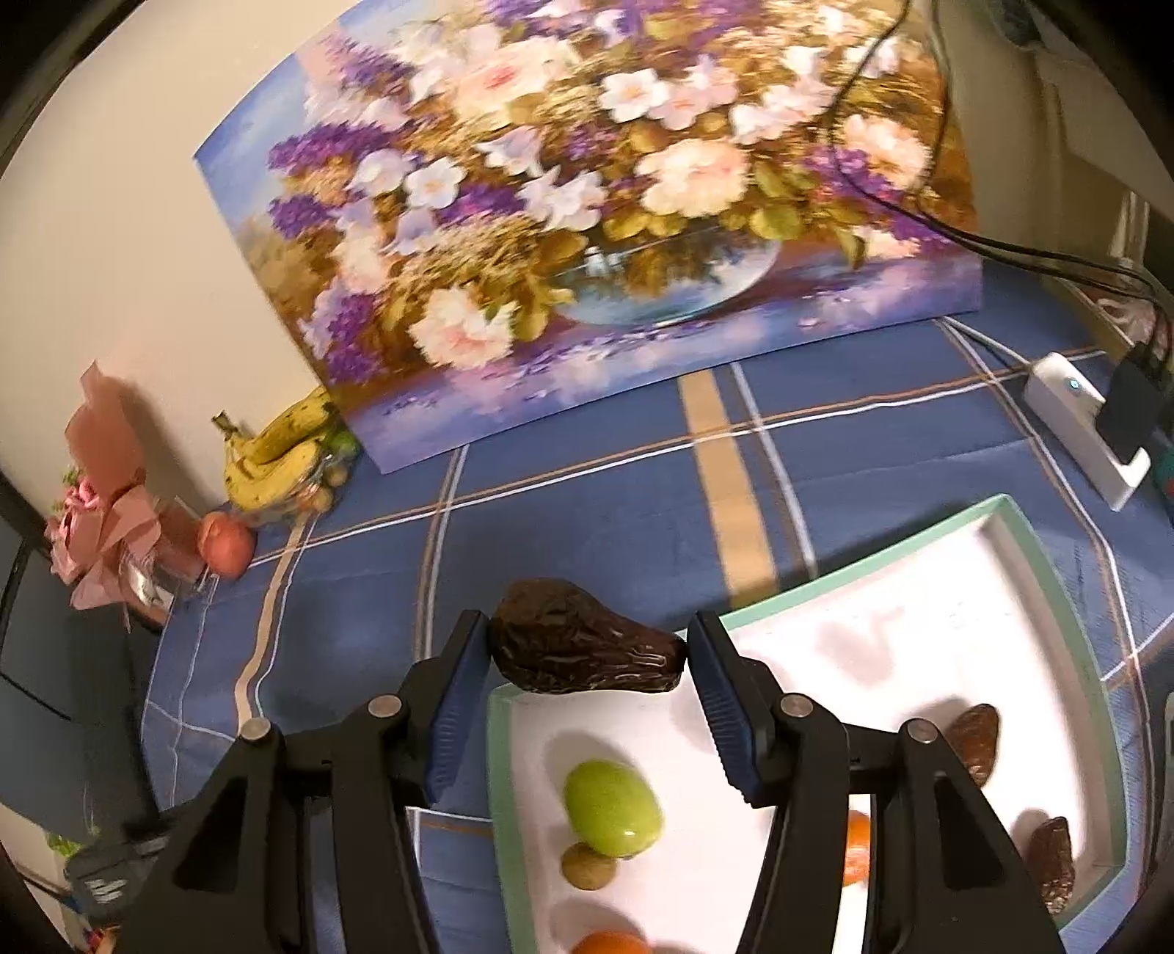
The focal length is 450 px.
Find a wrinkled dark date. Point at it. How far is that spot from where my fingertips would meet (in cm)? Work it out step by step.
Where the fingertips would meet: pixel (588, 627), depth ≈ 12.9 cm
Wrinkled dark date: pixel (552, 637), depth ≈ 10.8 cm
Ahead = object depth - fingertip depth = 10.8 - 12.9 = -2.1 cm
Right of the fingertips ≈ -0.9 cm
Down from the fingertips ≈ -0.3 cm
Distance = sqrt(ahead^2 + right^2 + down^2) = sqrt((-2.1)^2 + (-0.9)^2 + (-0.3)^2) = 2.3 cm
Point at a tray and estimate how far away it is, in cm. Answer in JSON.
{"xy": [955, 617], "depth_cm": 15.7}
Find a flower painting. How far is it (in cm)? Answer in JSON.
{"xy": [495, 213], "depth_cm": 25.0}
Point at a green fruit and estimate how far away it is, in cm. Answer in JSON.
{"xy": [613, 809], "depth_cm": 14.7}
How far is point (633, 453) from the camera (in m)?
0.294
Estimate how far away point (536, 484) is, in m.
0.312
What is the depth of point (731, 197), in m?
0.231
